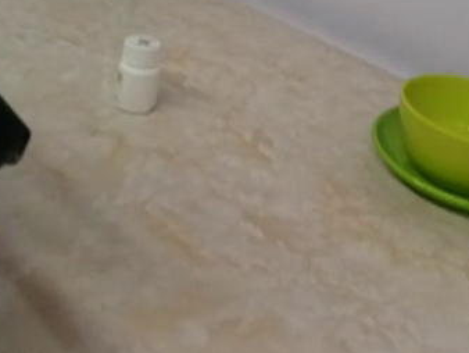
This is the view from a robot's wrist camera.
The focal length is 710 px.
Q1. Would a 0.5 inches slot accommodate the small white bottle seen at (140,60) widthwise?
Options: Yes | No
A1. No

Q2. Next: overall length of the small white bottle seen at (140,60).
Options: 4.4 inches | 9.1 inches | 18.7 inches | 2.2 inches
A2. 2.2 inches

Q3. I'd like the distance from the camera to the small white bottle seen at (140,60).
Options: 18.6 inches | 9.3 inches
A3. 18.6 inches

